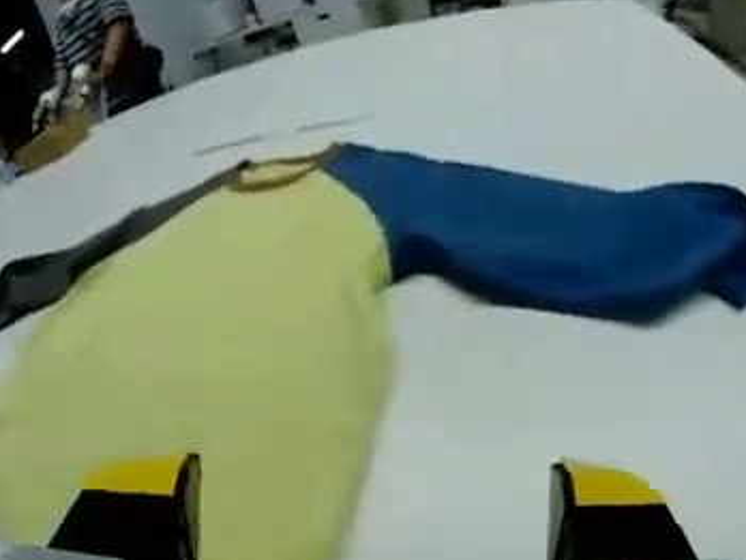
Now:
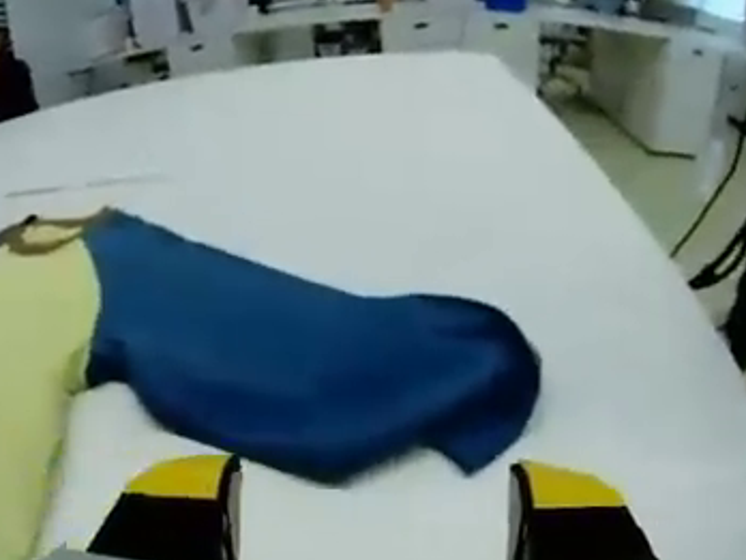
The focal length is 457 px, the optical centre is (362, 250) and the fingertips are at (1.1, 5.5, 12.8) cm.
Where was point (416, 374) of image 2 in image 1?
[684, 240]
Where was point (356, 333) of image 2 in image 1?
[624, 216]
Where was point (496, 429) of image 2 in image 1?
out of view
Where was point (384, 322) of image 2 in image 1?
[644, 206]
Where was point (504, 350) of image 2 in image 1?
out of view
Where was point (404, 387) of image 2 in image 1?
[677, 250]
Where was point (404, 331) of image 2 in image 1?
[663, 211]
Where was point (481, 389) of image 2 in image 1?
[736, 246]
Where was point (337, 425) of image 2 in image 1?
[635, 282]
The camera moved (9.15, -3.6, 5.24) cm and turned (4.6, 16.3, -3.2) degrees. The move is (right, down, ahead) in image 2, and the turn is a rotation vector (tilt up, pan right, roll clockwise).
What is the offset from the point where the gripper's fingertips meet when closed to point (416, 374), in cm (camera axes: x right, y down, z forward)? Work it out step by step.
In image 1: (684, 240)
Lens distortion: too large to triangulate
Depth by eye ≈ 20.6 cm
Right of the camera = (x - centre x) · depth / focal length = (416 - 362) · 20.6 / 457 = 2.4 cm
Down from the camera = (y - centre y) · depth / focal length = (374 - 250) · 20.6 / 457 = 5.6 cm
From the fingertips = (right, down, depth) - fingertips = (2.4, 5.6, 20.6) - (1.1, 5.5, 12.8) = (1.3, 0.1, 7.8) cm
If I closed now, would that point be between the fingertips? no
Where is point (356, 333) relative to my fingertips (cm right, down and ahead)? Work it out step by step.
In image 1: (624, 216)
Lens distortion: too large to triangulate
Depth by eye ≈ 23.5 cm
Right of the camera = (x - centre x) · depth / focal length = (356 - 362) · 23.5 / 457 = -0.3 cm
Down from the camera = (y - centre y) · depth / focal length = (333 - 250) · 23.5 / 457 = 4.3 cm
From the fingertips = (right, down, depth) - fingertips = (-0.3, 4.3, 23.5) - (1.1, 5.5, 12.8) = (-1.4, -1.2, 10.7) cm
If I closed now, would that point be between the fingertips? no
